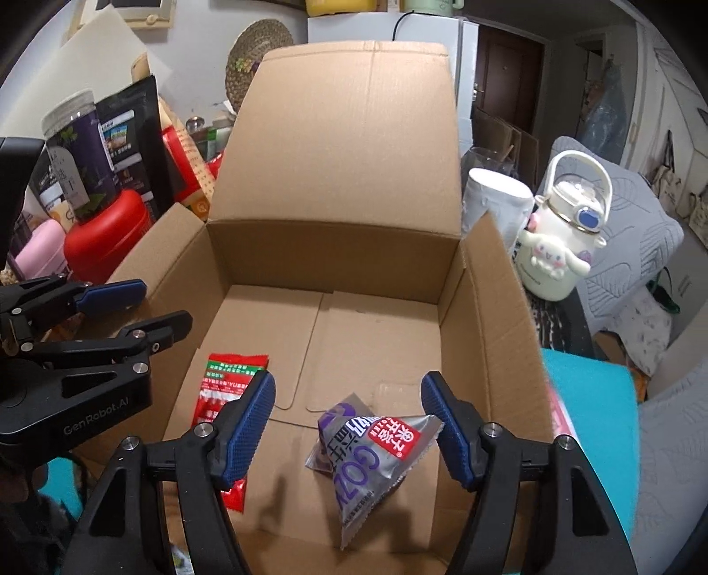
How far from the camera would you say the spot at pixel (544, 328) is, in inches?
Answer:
10.6
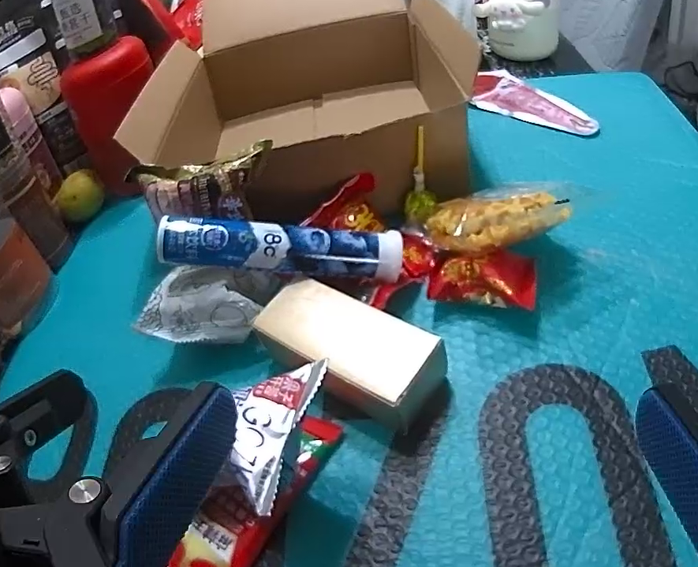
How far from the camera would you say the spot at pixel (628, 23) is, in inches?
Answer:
20.2
